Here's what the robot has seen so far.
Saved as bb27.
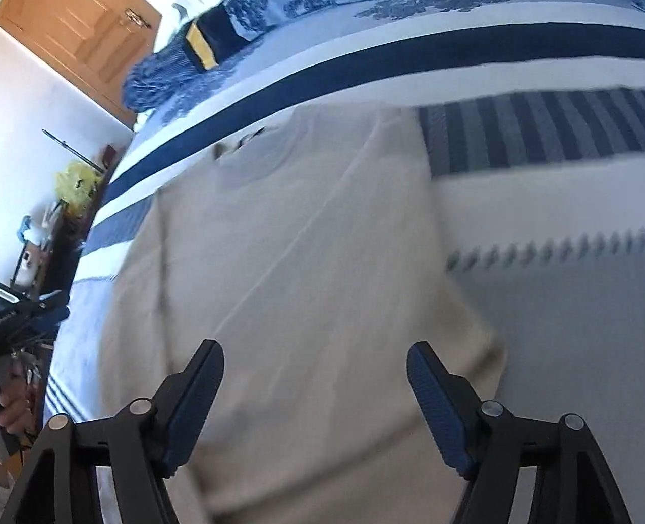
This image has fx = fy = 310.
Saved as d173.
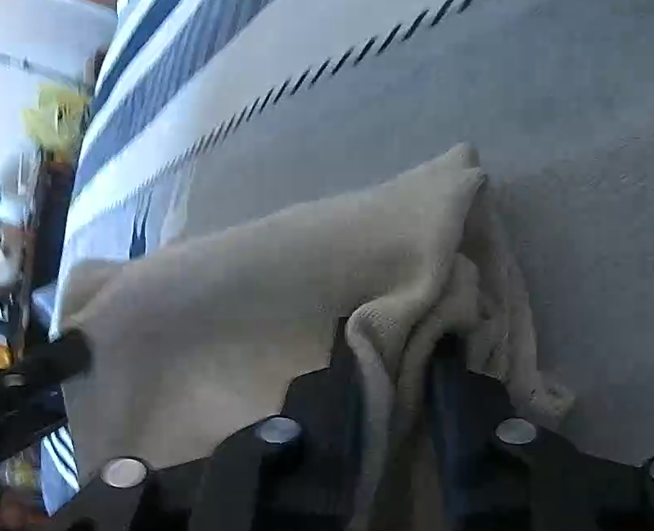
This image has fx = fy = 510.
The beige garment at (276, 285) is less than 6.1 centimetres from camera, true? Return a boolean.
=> false
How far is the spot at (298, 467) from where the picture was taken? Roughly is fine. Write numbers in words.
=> eight centimetres
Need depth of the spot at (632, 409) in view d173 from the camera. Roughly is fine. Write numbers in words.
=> ten centimetres
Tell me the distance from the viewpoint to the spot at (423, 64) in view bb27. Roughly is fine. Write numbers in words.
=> twenty-nine centimetres
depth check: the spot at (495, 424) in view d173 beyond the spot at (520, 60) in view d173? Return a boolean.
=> false
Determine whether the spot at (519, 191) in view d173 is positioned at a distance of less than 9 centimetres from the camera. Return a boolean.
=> false
